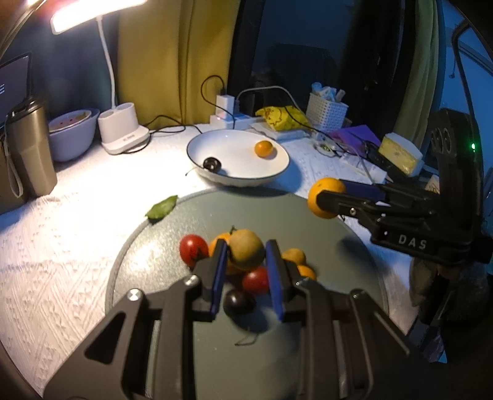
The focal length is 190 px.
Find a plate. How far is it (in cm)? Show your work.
Pixel: (243, 168)
Edges: (187, 153), (289, 163)
Apparent size = √((289 − 187)² + (163 − 153)²) = 102 px
Physical size ≈ 16.9 cm
Depth = focal length × physical size ÷ apparent size = 190 × 16.9 ÷ 102 = 31.5 cm
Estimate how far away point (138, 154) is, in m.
0.315
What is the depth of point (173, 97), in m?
0.377
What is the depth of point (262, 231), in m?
0.223
